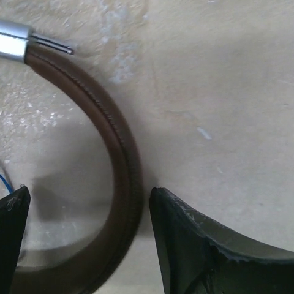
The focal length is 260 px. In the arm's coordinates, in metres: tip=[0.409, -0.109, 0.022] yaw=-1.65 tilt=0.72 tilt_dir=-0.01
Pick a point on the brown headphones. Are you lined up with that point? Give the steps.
Brown headphones: pixel (118, 141)
Where the gripper would land if lowered straight down: (96, 190)
Error right in the picture ≈ 0.013 m
Error up in the picture ≈ 0.032 m
Picture right, in the arm's axes = (cos(yaw), sin(yaw)) = (cos(-1.65), sin(-1.65)) = (-0.079, -0.997)
Picture up, in the arm's axes = (-sin(yaw), cos(yaw)) = (0.997, -0.079)
Move = error right × picture right + error up × picture up = 0.013 × (-0.079, -0.997) + 0.032 × (0.997, -0.079) = (0.031, -0.015) m
New position = tip + move = (0.409, -0.109) + (0.031, -0.015) = (0.440, -0.124) m
Length of the move = √(0.031² + (-0.015)²) = 0.034 m
Lined up (within 0.02 m)? 0.034 ≥ 0.02, so no
